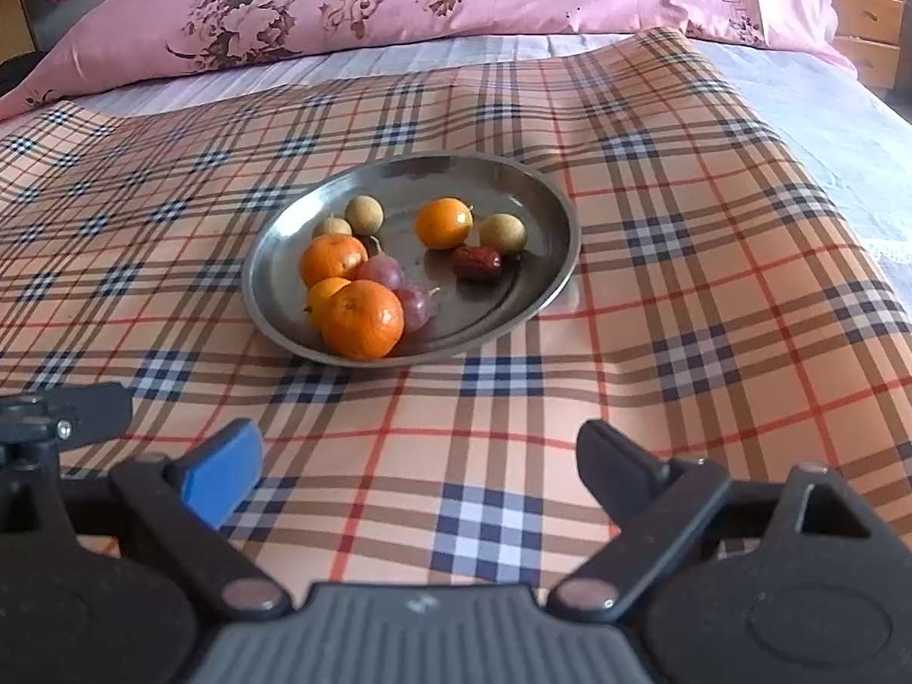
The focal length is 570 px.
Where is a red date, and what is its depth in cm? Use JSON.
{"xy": [477, 263], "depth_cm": 33.8}
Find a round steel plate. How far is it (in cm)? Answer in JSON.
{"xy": [472, 314], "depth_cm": 32.5}
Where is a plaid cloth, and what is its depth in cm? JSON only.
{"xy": [723, 318], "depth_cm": 26.8}
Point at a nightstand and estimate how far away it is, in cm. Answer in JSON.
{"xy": [871, 11], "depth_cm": 132.9}
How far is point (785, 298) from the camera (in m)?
0.254
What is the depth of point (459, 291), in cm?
34.3
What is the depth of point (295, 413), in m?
0.275
